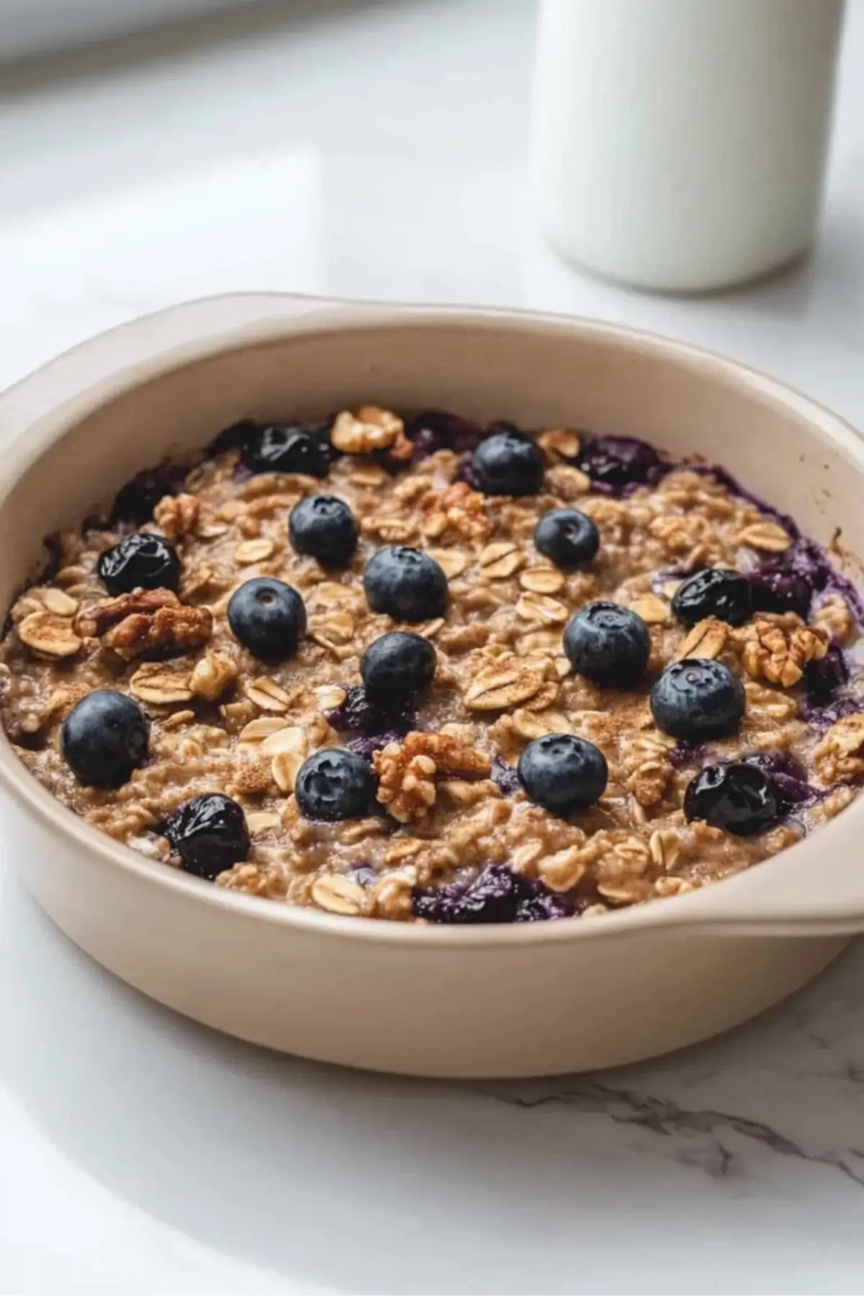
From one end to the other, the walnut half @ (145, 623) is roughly 0.027 meters.
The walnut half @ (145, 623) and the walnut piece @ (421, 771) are 0.070 meters apart.
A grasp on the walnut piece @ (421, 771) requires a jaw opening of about 0.014 meters.
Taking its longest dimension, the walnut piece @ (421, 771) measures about 0.020 meters.
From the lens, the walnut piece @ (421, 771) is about 0.520 meters away.
